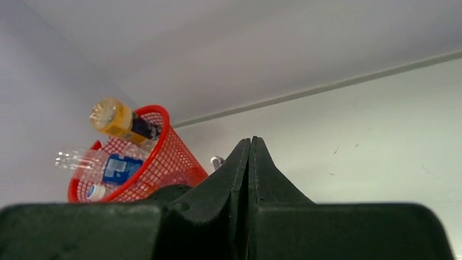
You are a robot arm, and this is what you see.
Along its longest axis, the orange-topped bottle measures 0.126 m.
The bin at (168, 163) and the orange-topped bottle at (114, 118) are 0.129 m apart.
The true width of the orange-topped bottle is 0.052 m.
